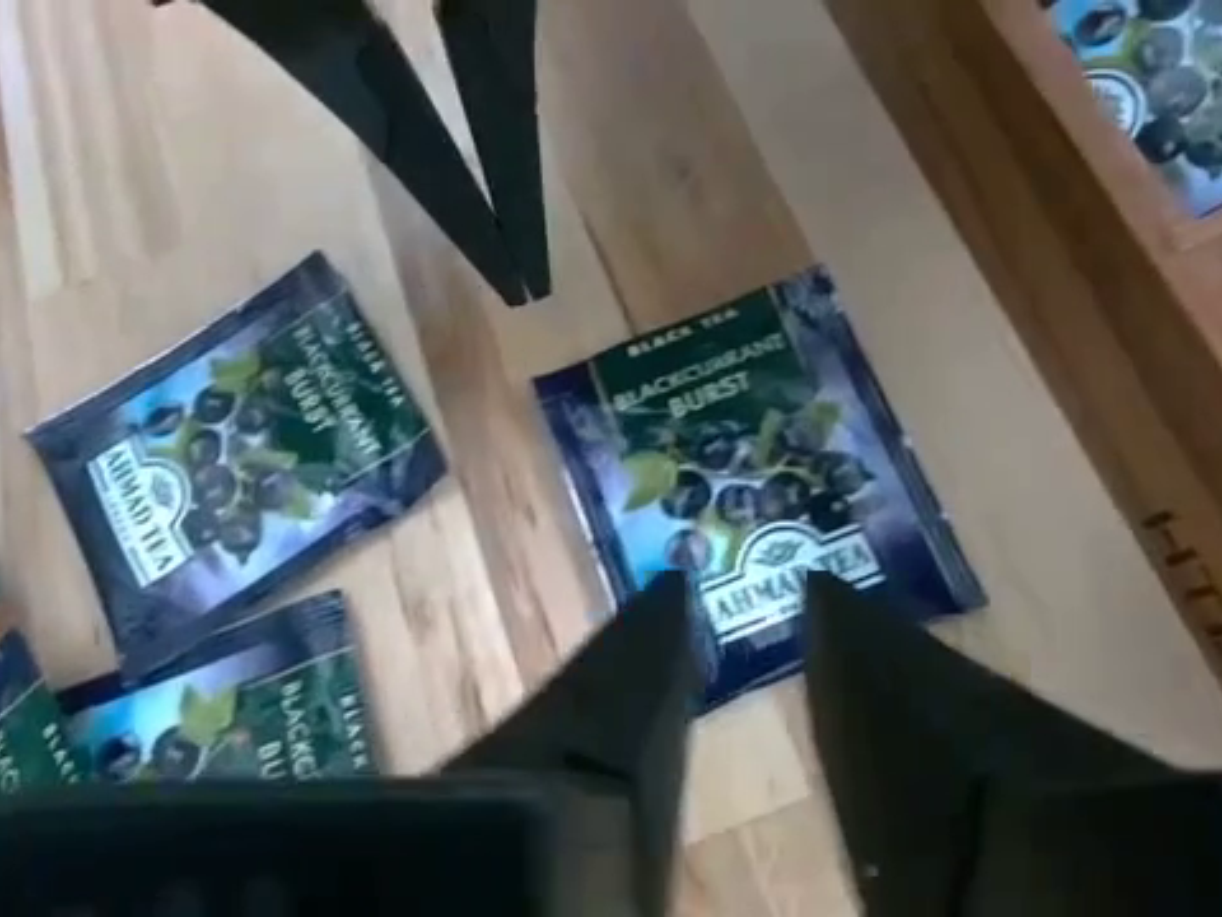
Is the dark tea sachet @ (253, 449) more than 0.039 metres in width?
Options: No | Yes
Yes
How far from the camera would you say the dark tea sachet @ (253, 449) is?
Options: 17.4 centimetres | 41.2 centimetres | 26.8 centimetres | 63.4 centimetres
17.4 centimetres
